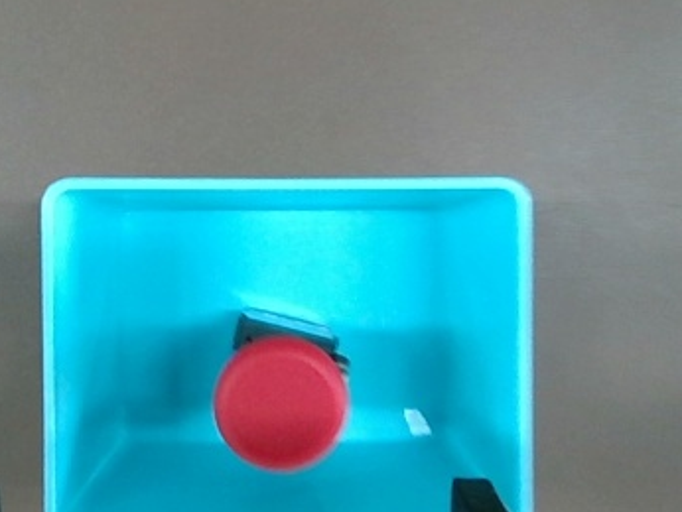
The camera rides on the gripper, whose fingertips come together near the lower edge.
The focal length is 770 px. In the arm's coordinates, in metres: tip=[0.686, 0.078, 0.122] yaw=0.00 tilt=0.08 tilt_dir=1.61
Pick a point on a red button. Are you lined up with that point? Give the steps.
Red button: at (284, 404)
Spot straight below the gripper: (242, 428)
Gap right in the image ≈ 0.012 m
Gap up in the image ≈ 0.007 m
Image right, in the arm's axes = (cos(yaw), sin(yaw)) = (cos(0.00), sin(0.00)) = (1.000, 0.000)
Image up, in the arm's axes = (-sin(yaw), cos(yaw)) = (0.000, 1.000)
Move = gap right · image right + gap up · image up = 0.012 · (1.000, 0.000) + 0.007 · (0.000, 1.000) = (0.012, 0.007) m
New position = tip + move = (0.686, 0.078) + (0.012, 0.007) = (0.698, 0.085) m
Length of the move = √(0.012² + 0.007²) = 0.014 m
Lined up (within 0.02 m)? 0.014 < 0.02, so yes
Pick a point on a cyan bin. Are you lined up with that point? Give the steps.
Cyan bin: at (284, 195)
Spot straight below the gripper: (242, 428)
Gap right in the image ≈ 0.013 m
Gap up in the image ≈ 0.067 m
Image right, in the arm's axes = (cos(yaw), sin(yaw)) = (cos(0.00), sin(0.00)) = (1.000, 0.000)
Image up, in the arm's axes = (-sin(yaw), cos(yaw)) = (0.000, 1.000)
Move = gap right · image right + gap up · image up = 0.013 · (1.000, 0.000) + 0.067 · (0.000, 1.000) = (0.013, 0.067) m
New position = tip + move = (0.686, 0.078) + (0.013, 0.067) = (0.699, 0.145) m
Length of the move = √(0.013² + 0.067²) = 0.068 m
Lined up (within 0.02 m)? 0.068 ≥ 0.02, so no
